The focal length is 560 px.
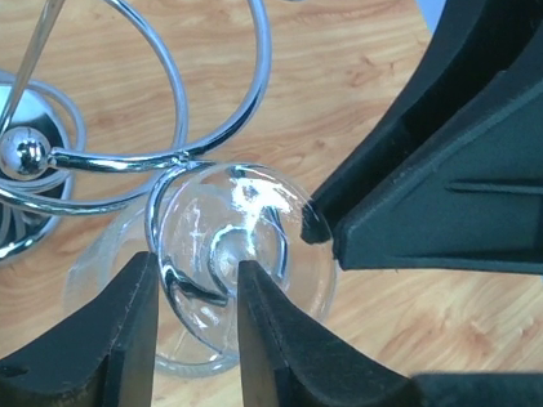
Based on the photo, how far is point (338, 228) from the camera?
0.508 feet

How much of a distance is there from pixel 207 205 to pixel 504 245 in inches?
3.52

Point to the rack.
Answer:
(27,153)

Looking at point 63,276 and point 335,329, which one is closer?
point 63,276

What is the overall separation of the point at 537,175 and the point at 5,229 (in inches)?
12.34

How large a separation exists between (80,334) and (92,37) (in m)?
0.405

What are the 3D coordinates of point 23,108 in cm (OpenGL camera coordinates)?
(-17.4, 6.7, -37.2)

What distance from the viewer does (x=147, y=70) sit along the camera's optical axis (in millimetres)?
466

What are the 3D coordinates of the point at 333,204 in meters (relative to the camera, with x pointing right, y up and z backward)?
(0.018, 0.000, -0.174)

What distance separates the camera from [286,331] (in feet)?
0.307

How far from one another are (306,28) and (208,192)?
478 millimetres

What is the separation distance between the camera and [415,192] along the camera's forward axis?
6.17 inches

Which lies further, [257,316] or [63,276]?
[63,276]

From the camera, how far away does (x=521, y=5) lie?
19.6 cm

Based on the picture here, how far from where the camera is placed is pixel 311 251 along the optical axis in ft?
0.559

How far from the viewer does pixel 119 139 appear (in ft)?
1.423

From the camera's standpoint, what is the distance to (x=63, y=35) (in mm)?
427

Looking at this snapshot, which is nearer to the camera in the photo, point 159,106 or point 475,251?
point 475,251
